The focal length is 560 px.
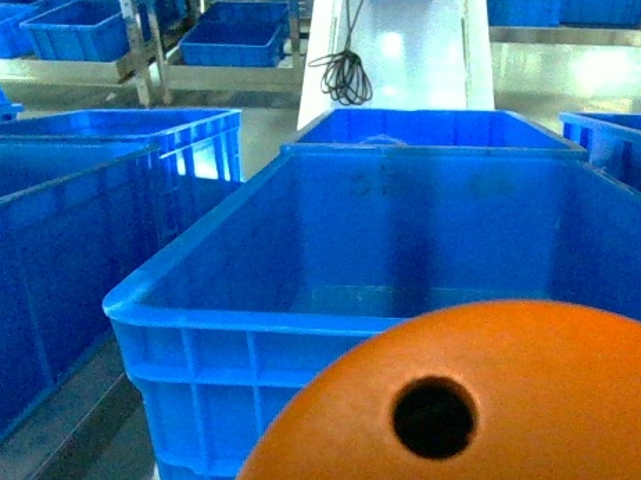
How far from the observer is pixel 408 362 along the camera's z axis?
0.076m

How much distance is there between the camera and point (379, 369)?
0.077 meters

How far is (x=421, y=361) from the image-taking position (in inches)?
3.00

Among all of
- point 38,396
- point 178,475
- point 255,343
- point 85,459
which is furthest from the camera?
point 38,396

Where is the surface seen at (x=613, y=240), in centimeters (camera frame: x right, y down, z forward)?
(24.5, 0.0, 44.6)

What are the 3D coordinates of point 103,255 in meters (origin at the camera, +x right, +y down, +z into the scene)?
(-0.205, 0.017, 0.551)

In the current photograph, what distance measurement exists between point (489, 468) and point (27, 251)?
0.446 m

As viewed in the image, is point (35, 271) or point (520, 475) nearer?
point (520, 475)

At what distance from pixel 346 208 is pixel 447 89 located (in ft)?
2.660

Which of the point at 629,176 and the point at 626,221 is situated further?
the point at 629,176

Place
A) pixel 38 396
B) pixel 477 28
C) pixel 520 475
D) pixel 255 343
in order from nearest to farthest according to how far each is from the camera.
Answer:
pixel 520 475, pixel 255 343, pixel 38 396, pixel 477 28

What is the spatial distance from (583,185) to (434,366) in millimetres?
528

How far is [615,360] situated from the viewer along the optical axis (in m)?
0.072

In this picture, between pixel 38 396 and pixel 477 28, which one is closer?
pixel 38 396

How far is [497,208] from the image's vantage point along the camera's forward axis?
60.1 cm

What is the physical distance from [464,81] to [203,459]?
1232 millimetres

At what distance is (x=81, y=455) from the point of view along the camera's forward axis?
386mm

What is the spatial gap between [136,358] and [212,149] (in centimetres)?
73.2

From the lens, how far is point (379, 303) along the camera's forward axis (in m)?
0.611

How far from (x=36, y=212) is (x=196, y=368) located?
0.288 meters

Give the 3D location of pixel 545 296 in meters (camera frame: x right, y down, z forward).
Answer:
(0.261, 0.065, 0.622)

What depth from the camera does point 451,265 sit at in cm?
62.6

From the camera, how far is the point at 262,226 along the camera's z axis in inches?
18.45
